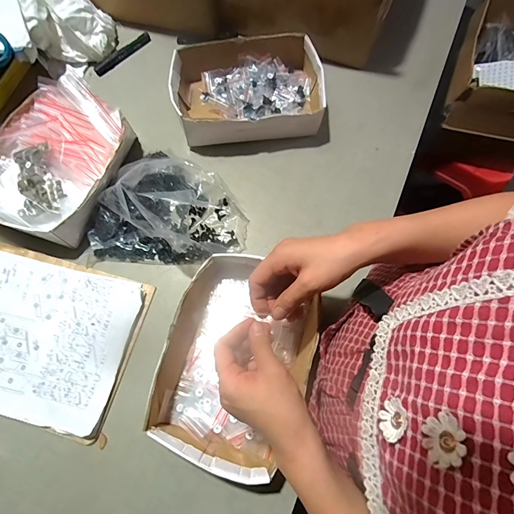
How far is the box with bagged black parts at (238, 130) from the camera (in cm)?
57.4
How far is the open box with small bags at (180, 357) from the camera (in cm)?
43.6
